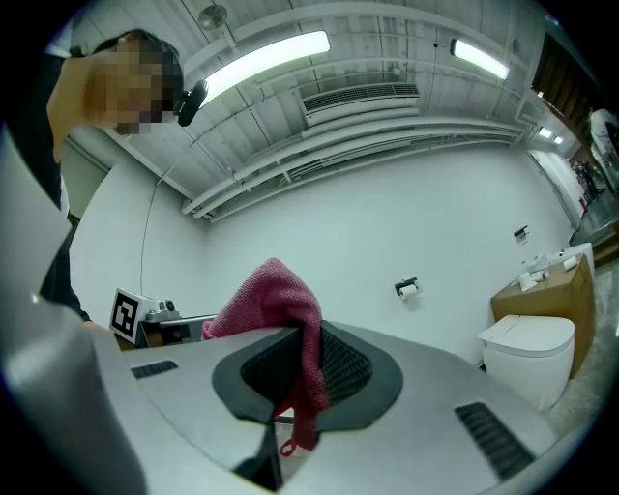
* **the cloth seen at (281, 310) depth value:** 0.099 m
* **depth at the spot at pixel (183, 256):** 1.507 m
* **direct distance the spot at pixel (257, 159)–the cloth seen at (281, 310):** 1.883 m
* **the spot at pixel (404, 285) depth value:** 1.012 m
* **distance camera to the spot at pixel (424, 270):** 1.072 m
* **farther from viewpoint the spot at pixel (257, 159) vs the spot at pixel (419, 231):** The spot at pixel (257, 159)
